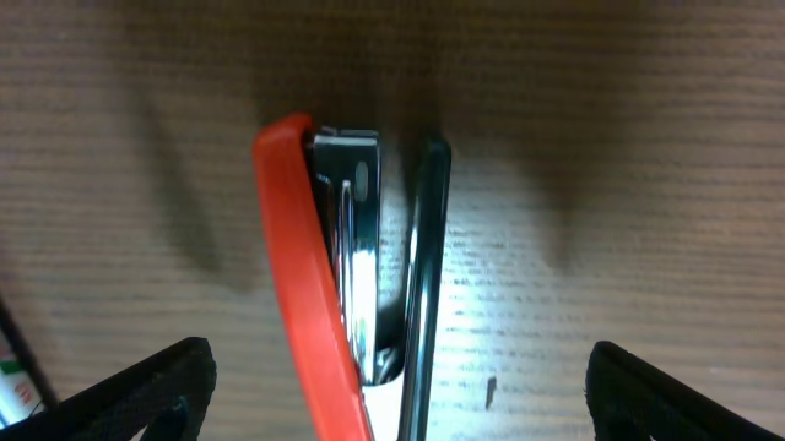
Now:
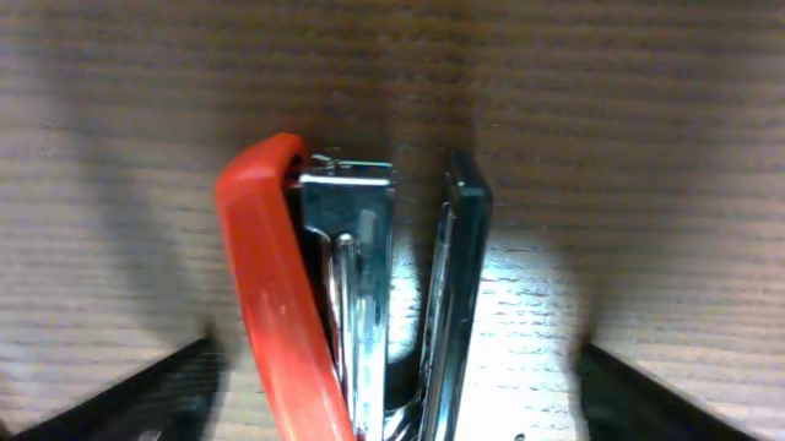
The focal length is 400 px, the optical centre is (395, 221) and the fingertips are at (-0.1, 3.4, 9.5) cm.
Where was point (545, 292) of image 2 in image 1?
[503, 244]
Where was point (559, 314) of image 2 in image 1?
[516, 263]
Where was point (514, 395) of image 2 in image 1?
[485, 339]
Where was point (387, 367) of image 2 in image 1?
[378, 316]
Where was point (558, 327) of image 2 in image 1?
[516, 276]
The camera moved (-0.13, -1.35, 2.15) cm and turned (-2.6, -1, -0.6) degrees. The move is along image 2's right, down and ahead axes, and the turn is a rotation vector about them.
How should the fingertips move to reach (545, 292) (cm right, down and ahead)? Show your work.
Match in image 1: (503, 244)
Lens distortion: small
With the camera's turn undone = (503, 244) rotated by (2.6, 1, 0.6) degrees = (510, 227)
Parallax in y = 227 - 292 = -65 px
Pixels from centre = 227 - 221 = 6 px
Depth = (focal length × move down - pixels from centre × move ahead) / parallax = (400 × (-1.35) - 6 × 2.15) / (-65) = (-540 - 12.9) / (-65) = -552.9 / (-65) = 8.5 cm
Right of the camera = (x - centre x) × depth / focal length = (545 - 395) × 8.5 / 400 = 3.2 cm
Down from the camera = (y - centre y) × depth / focal length = (292 - 221) × 8.5 / 400 = 1.5 cm
Offset = (right, down, depth) - fingertips = (3.2, 1.5, 8.5) - (-0.1, 3.4, 9.5) = (3.3, -1.9, -1.0) cm
Between the fingers? no
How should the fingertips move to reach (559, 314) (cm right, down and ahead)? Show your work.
Match in image 1: (516, 263)
Lens distortion: small
With the camera's turn undone = (516, 263) rotated by (2.6, 1, 0.6) degrees = (523, 246)
Parallax in y = 246 - 314 = -68 px
Pixels from centre = 246 - 221 = 25 px
Depth = (focal length × move down - pixels from centre × move ahead) / parallax = (400 × (-1.35) - 25 × 2.15) / (-68) = (-540 - 53.75) / (-68) = -593.75 / (-68) = 8.7 cm
Right of the camera = (x - centre x) × depth / focal length = (559 - 395) × 8.7 / 400 = 3.6 cm
Down from the camera = (y - centre y) × depth / focal length = (314 - 221) × 8.7 / 400 = 2.0 cm
Offset = (right, down, depth) - fingertips = (3.6, 2.0, 8.7) - (-0.1, 3.4, 9.5) = (3.7, -1.4, -0.8) cm
Between the fingers? maybe
